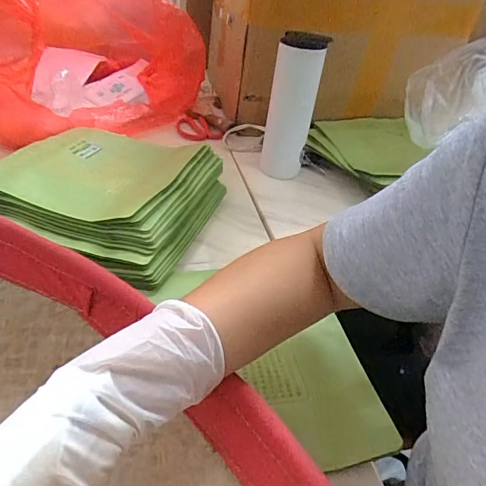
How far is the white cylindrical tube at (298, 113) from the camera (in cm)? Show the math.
Endpoints: (307, 32), (271, 177)
Actual size ≈ 22.8 cm
Size in the image = √((307 - 271)² + (177 - 32)²) = 149 px
Focal length ≈ 410 px
Distance = focal length · actual size / size in the image = 410 · 22.8 / 149 = 62.7 cm
